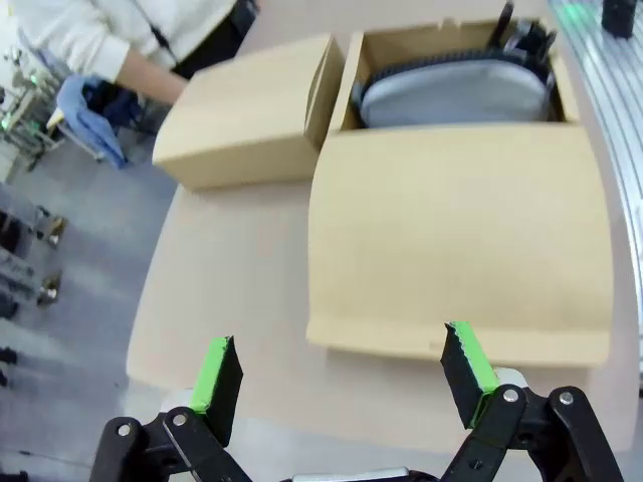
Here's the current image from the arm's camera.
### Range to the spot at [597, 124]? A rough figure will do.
0.32 m

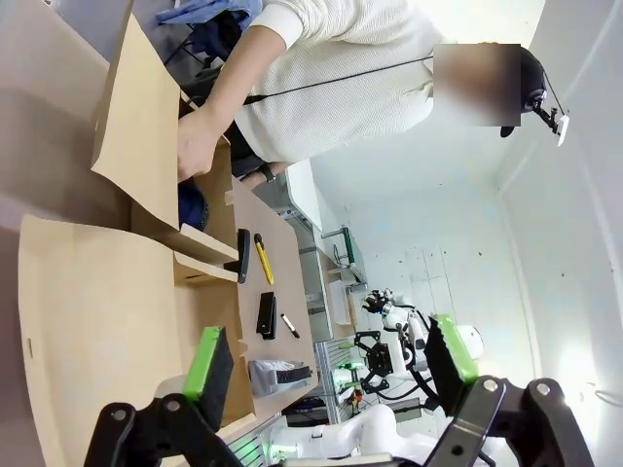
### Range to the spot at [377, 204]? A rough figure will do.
4.02 m

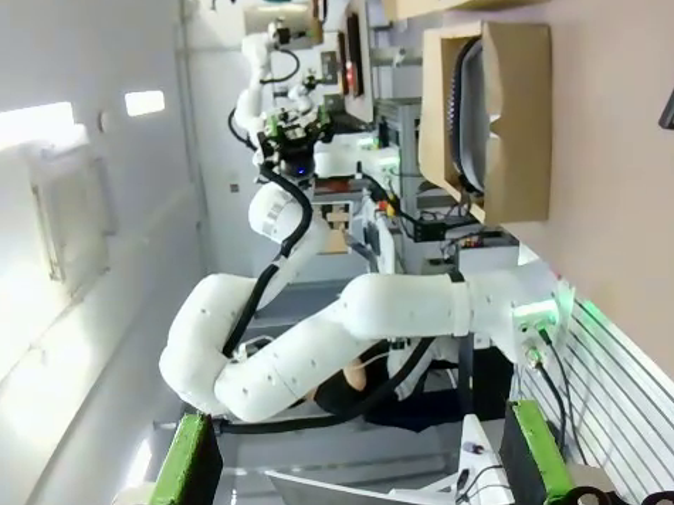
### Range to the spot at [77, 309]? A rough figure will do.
2.89 m

